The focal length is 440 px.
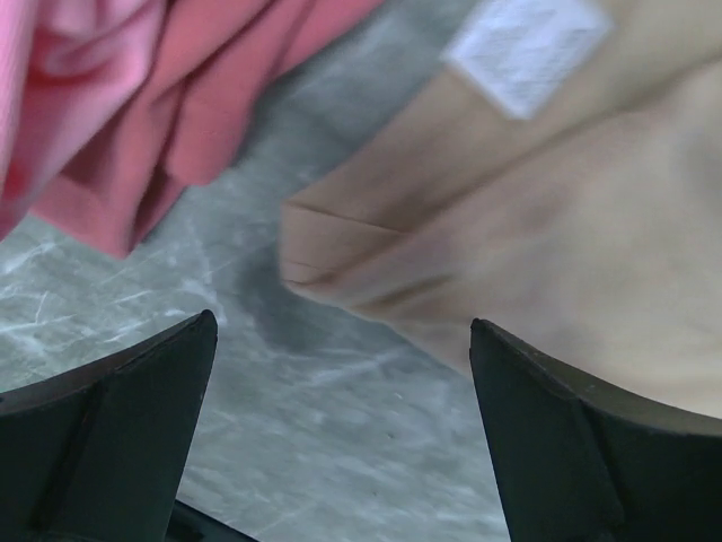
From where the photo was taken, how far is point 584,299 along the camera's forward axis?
163mm

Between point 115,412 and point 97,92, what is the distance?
6.8cm

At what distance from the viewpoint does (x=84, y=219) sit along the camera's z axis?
0.426 feet

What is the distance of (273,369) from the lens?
0.185m

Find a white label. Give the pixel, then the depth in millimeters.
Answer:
(525, 45), 122 millimeters

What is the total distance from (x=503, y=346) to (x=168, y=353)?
87 millimetres

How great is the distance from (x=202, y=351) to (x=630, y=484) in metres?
0.115

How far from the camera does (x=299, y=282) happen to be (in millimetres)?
163

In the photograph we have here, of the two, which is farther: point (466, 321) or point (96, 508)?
point (466, 321)

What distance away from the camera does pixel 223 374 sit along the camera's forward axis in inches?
7.38

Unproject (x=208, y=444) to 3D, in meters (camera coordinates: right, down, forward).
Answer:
(-0.073, 0.082, 0.211)

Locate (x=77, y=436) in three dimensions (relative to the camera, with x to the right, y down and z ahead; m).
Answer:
(-0.050, 0.029, 0.078)

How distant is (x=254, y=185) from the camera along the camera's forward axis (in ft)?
0.475

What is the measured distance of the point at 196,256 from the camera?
0.159m

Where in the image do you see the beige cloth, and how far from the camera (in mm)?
(564,215), 147 mm

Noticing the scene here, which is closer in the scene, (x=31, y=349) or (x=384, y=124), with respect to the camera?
(x=384, y=124)

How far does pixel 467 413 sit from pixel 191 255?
13.3 centimetres

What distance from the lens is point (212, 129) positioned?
11.5 cm

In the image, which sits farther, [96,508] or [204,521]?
[204,521]
